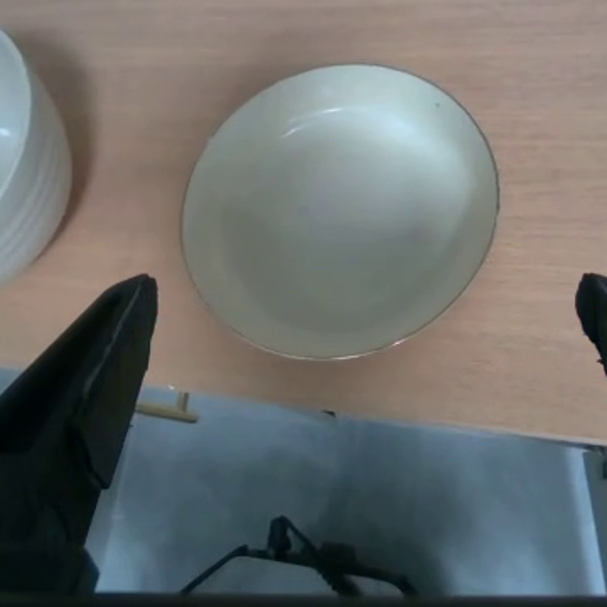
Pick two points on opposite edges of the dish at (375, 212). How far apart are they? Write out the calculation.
True size ≈ 14.2 cm
Endpoints: (182, 212), (498, 212)
Size in pixels = 498 − 182 = 316 px
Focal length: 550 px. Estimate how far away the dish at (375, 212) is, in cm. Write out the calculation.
Depth = focal length × true size ÷ size in pixels = 550 × 14.2 ÷ 316 = 24.7 cm
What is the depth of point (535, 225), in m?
0.23
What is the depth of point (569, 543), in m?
0.88
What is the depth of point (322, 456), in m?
1.00
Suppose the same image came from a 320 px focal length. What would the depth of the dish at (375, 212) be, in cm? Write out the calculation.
Depth = focal length × true size ÷ size in pixels = 320 × 14.2 ÷ 316 = 14.4 cm
